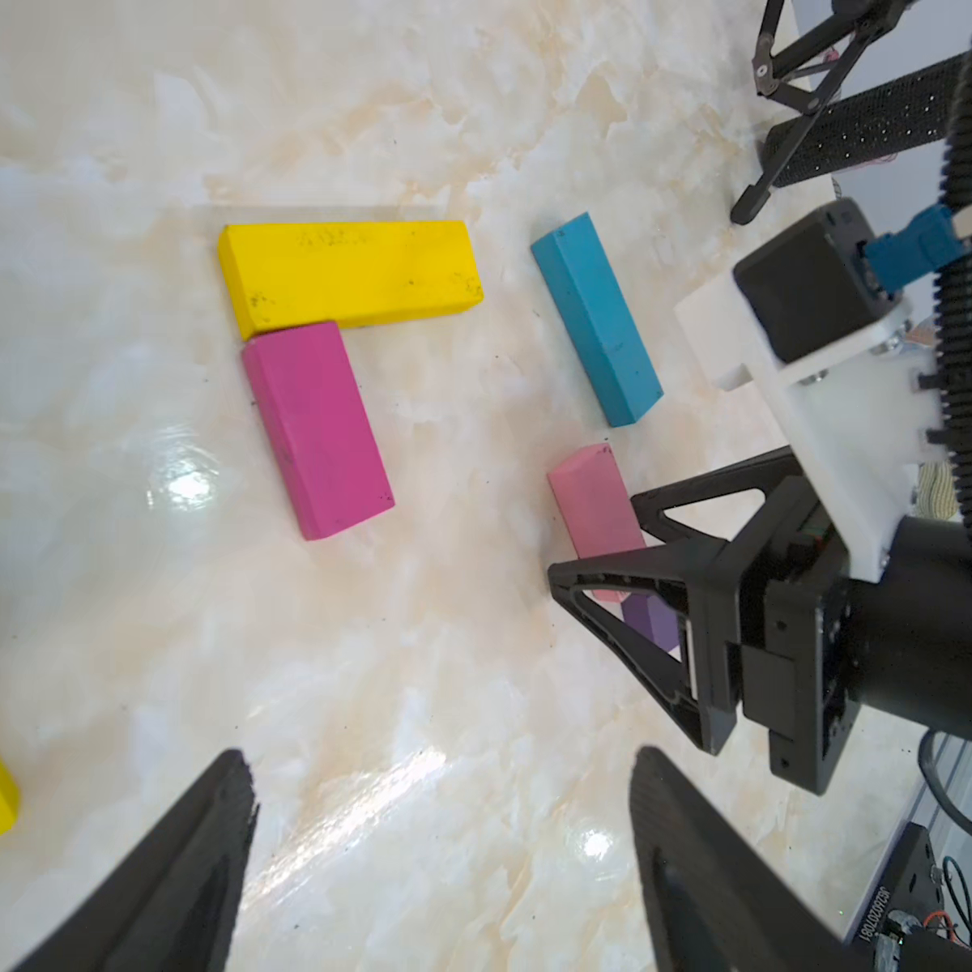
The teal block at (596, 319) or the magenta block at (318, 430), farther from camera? The teal block
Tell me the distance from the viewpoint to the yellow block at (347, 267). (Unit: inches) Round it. 7 inches
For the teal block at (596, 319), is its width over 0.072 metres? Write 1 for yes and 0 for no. 0
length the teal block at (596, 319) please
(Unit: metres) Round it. 0.09 metres
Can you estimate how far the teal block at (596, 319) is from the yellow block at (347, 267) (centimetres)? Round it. 12 centimetres
